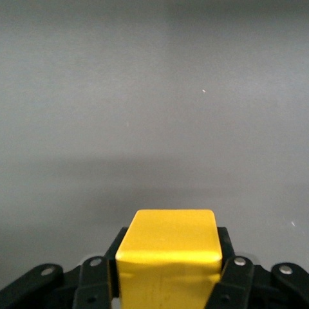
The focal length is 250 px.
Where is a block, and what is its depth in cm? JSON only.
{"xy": [168, 258], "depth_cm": 11.4}
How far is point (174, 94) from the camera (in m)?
0.376
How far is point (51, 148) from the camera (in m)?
0.404
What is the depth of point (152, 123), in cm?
38.6
